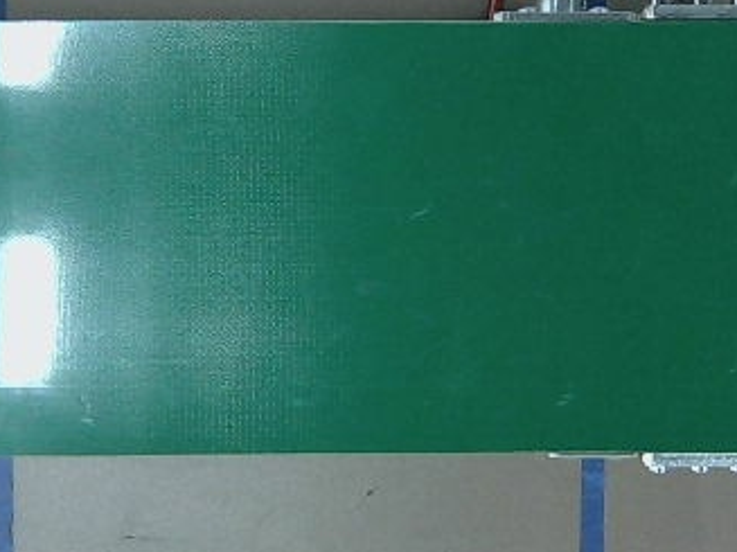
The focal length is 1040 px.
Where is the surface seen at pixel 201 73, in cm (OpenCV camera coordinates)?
(-5.6, -6.9, 36.1)

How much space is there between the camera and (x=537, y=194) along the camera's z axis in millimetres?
353

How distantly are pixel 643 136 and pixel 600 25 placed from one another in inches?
1.59

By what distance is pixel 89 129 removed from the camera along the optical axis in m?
0.37

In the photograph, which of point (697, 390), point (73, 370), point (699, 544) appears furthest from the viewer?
point (699, 544)

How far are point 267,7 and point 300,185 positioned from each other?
97 millimetres

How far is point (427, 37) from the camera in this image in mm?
350

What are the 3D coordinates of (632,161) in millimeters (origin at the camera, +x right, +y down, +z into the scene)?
(90, -39, 347)

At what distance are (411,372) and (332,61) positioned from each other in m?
0.11

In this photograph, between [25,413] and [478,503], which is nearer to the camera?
[25,413]

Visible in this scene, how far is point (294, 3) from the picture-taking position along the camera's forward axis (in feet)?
1.37

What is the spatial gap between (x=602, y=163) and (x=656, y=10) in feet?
0.18

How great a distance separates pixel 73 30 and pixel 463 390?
0.592 feet

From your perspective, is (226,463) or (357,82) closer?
(357,82)

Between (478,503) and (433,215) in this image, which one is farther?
(478,503)

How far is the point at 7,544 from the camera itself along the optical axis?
17.99 inches

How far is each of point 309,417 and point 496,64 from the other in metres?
0.14

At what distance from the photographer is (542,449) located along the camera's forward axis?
1.177ft

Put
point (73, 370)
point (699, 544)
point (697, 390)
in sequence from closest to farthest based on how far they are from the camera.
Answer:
point (697, 390)
point (73, 370)
point (699, 544)

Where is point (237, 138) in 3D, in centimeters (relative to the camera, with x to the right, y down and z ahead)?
(-4.4, -4.7, 36.2)

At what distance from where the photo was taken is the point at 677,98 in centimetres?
34.3

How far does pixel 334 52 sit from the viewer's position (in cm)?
35.5

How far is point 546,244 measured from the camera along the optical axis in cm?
35.4
